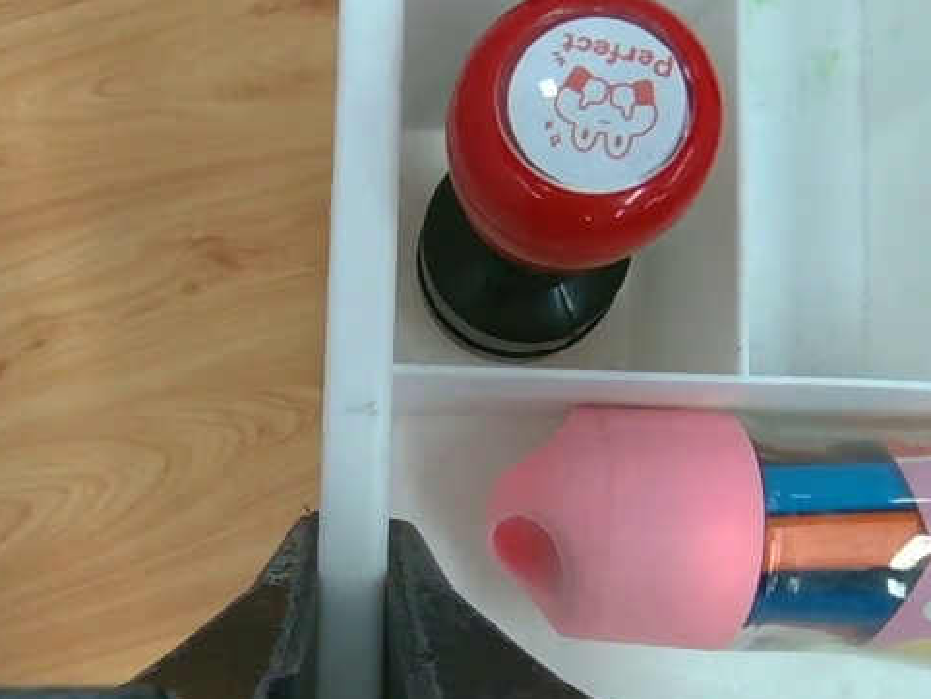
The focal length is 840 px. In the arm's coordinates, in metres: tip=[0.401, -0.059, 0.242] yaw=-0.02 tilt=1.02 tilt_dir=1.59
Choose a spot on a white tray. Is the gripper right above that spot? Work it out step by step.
White tray: pixel (908, 268)
Spot straight below the gripper: (379, 541)
Offset right in the image ~ 0.108 m
Offset up in the image ~ 0.053 m
Image right, in the arm's axes = (cos(yaw), sin(yaw)) = (cos(-0.02), sin(-0.02)) = (1.000, -0.020)
Image up, in the arm's axes = (-sin(yaw), cos(yaw)) = (0.020, 1.000)
Move = offset right * image right + offset up * image up = 0.108 * (1.000, -0.020) + 0.053 * (0.020, 1.000) = (0.109, 0.051) m
Target = tip + move = (0.401, -0.059) + (0.109, 0.051) = (0.510, -0.008) m
Length of the move = sqrt(0.109**2 + 0.051**2) = 0.120 m
Lined up (within 0.02 m)? 0.120 >= 0.02, so no
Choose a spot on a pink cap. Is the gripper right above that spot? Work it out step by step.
Pink cap: pixel (628, 508)
Spot straight below the gripper: (379, 541)
Offset right in the image ~ 0.044 m
Offset up in the image ~ 0.005 m
Image right, in the arm's axes = (cos(yaw), sin(yaw)) = (cos(-0.02), sin(-0.02)) = (1.000, -0.020)
Image up, in the arm's axes = (-sin(yaw), cos(yaw)) = (0.020, 1.000)
Move = offset right * image right + offset up * image up = 0.044 * (1.000, -0.020) + 0.005 * (0.020, 1.000) = (0.044, 0.004) m
Target = tip + move = (0.401, -0.059) + (0.044, 0.004) = (0.445, -0.055) m
Length of the move = sqrt(0.044**2 + 0.004**2) = 0.044 m
Lined up (within 0.02 m)? 0.044 >= 0.02, so no
